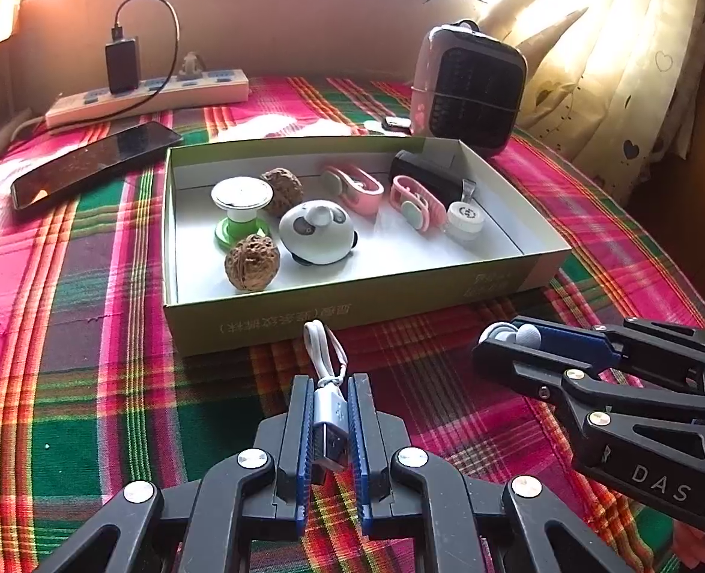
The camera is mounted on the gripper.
Along the camera's viewing axis, the surface at column 266, row 202 is 7.6 in out.
distance from the surface at column 367, row 205 to the surface at column 266, row 202 is roughly 3.2 in
Of the surface at column 184, row 5 and the surface at column 295, row 433, nearest the camera position is the surface at column 295, row 433.
From the look of it, the surface at column 147, row 506 is 2.2 in from the camera.
The z-distance from the camera to the surface at column 275, row 119 is 13.8 in.
The depth of the surface at column 367, row 205 is 9.8 in.
